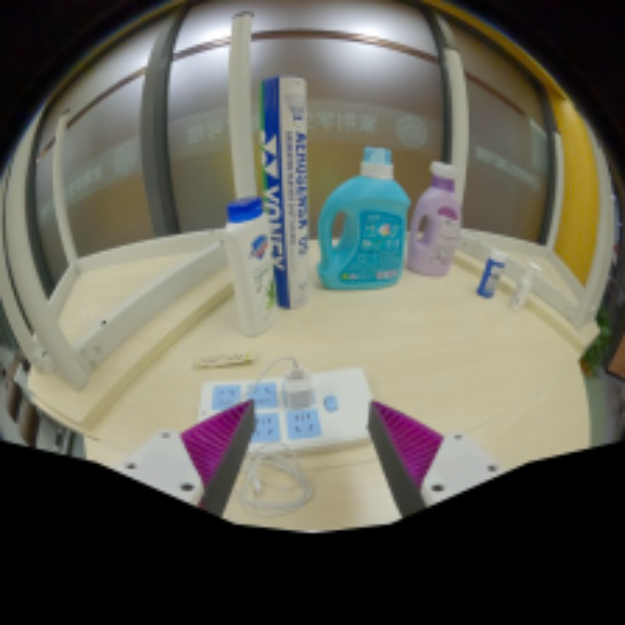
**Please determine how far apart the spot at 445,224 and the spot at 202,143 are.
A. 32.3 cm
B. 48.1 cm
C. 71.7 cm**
C. 71.7 cm

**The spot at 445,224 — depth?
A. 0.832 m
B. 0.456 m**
B. 0.456 m

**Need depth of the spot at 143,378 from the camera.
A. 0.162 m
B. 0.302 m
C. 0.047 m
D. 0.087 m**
B. 0.302 m

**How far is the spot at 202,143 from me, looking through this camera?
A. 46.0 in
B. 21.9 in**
B. 21.9 in

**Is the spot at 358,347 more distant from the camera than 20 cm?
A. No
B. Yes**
B. Yes

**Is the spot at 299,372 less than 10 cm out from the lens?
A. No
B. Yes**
A. No

